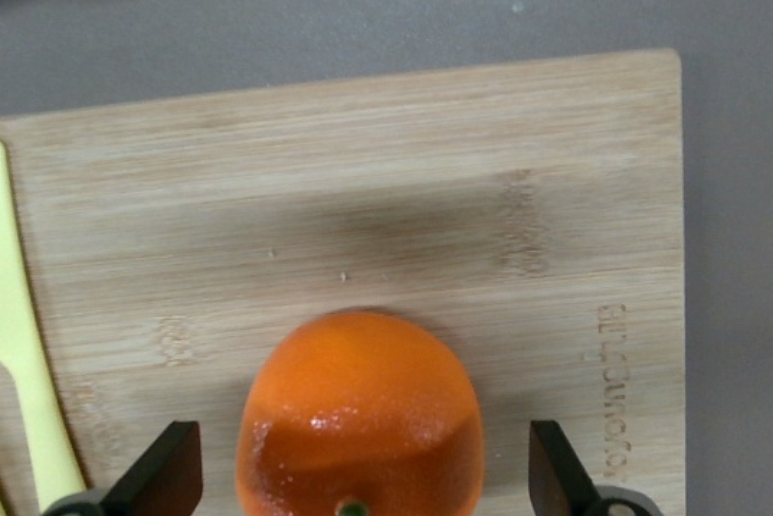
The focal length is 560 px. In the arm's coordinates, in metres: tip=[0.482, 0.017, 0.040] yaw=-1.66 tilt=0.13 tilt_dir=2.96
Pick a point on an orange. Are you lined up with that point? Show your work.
Orange: at (360, 436)
Going straight down, the gripper lands at: (366, 433)
Gap right in the image ≈ -0.001 m
Gap up in the image ≈ 0.009 m
Image right, in the arm's axes = (cos(yaw), sin(yaw)) = (cos(-1.66), sin(-1.66)) = (-0.089, -0.996)
Image up, in the arm's axes = (-sin(yaw), cos(yaw)) = (0.996, -0.089)
Move = gap right × image right + gap up × image up = -0.001 × (-0.089, -0.996) + 0.009 × (0.996, -0.089) = (0.009, 0.000) m
New position = tip + move = (0.482, 0.017) + (0.009, 0.000) = (0.491, 0.017) m
Length of the move = √(0.009² + 0.000²) = 0.009 m
Lined up (within 0.02 m)? 0.009 < 0.02, so yes
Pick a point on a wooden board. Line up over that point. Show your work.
Wooden board: at (369, 202)
Going straight down, the gripper lands at: (366, 433)
Gap right in the image ≈ -0.001 m
Gap up in the image ≈ 0.062 m
Image right, in the arm's axes = (cos(yaw), sin(yaw)) = (cos(-1.66), sin(-1.66)) = (-0.089, -0.996)
Image up, in the arm's axes = (-sin(yaw), cos(yaw)) = (0.996, -0.089)
Move = gap right × image right + gap up × image up = -0.001 × (-0.089, -0.996) + 0.062 × (0.996, -0.089) = (0.062, -0.005) m
New position = tip + move = (0.482, 0.017) + (0.062, -0.005) = (0.544, 0.012) m
Length of the move = √(0.062² + (-0.005)²) = 0.062 m
Lined up to begin with (within 0.02 m)? 0.062 ≥ 0.02, so no
